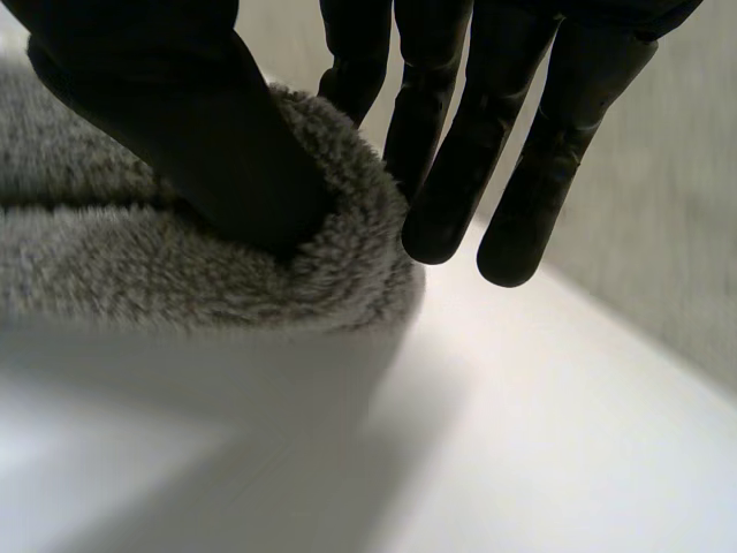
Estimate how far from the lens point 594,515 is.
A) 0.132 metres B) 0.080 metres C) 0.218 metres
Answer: C) 0.218 metres
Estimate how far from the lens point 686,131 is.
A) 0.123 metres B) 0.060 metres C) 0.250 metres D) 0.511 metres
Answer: D) 0.511 metres
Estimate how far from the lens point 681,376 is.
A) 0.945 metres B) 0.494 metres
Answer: B) 0.494 metres
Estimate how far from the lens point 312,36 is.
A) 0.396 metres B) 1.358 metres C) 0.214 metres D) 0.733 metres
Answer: D) 0.733 metres
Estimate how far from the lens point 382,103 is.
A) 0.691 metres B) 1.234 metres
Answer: A) 0.691 metres
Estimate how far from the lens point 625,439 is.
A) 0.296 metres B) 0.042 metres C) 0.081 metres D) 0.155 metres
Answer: A) 0.296 metres
